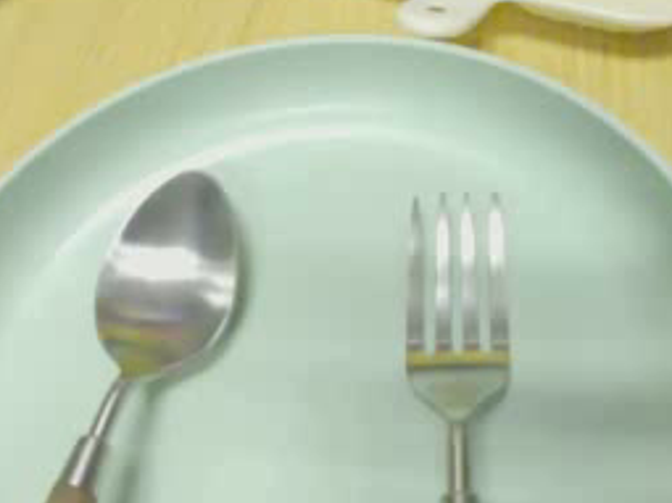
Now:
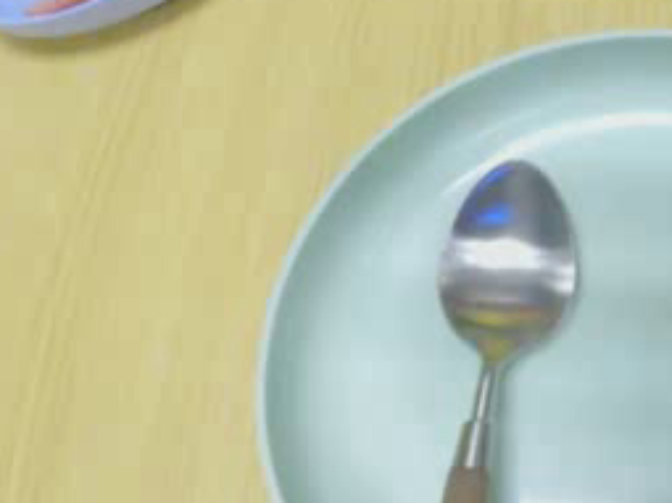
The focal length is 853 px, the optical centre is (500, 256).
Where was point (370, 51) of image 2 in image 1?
[93, 67]
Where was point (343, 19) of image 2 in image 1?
[79, 37]
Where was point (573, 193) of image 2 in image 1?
[250, 205]
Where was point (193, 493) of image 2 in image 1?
out of view
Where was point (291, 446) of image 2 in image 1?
out of view
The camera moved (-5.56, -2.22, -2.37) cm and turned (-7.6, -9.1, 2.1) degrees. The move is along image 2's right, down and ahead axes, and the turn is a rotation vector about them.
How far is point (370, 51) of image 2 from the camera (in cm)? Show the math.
In image 1: (93, 67)
Lens distortion: too large to triangulate
Estimated depth ≈ 30.0 cm
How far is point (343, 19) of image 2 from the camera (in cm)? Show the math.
In image 1: (79, 37)
Lens distortion: too large to triangulate
Estimated depth ≈ 31.0 cm
